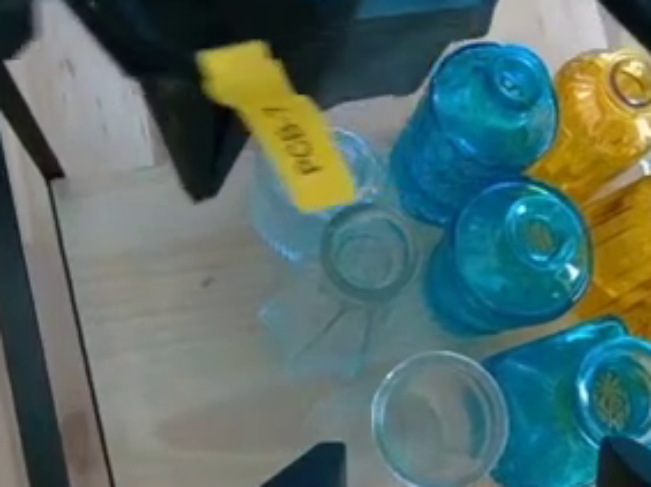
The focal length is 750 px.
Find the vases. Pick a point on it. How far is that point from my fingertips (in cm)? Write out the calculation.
Where the fingertips would meet: pixel (476, 472), depth ≈ 10.9 cm
Vases: pixel (541, 310), depth ≈ 32.8 cm
Ahead = object depth − fingertip depth = 32.8 − 10.9 = 21.9 cm
Right of the fingertips ≈ 4.9 cm
Down from the fingertips ≈ -3.3 cm
Distance = √(ahead² + right² + down²) = √(21.9² + 4.9² + (-3.3)²) = 22.7 cm
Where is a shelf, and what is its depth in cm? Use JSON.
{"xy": [171, 368], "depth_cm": 36.6}
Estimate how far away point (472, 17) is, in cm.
17.6
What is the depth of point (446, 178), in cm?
35.8
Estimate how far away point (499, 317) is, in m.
0.333
